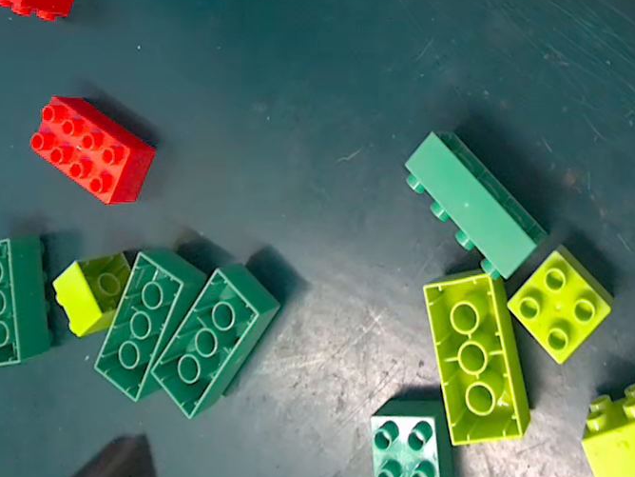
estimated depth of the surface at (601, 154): 26.7 cm
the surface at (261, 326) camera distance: 34.0 cm
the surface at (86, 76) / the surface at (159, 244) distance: 10.6 cm
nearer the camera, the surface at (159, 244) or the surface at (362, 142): the surface at (362, 142)
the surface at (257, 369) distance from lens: 36.0 cm
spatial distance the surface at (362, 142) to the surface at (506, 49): 8.4 cm
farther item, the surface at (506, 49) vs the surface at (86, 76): the surface at (86, 76)
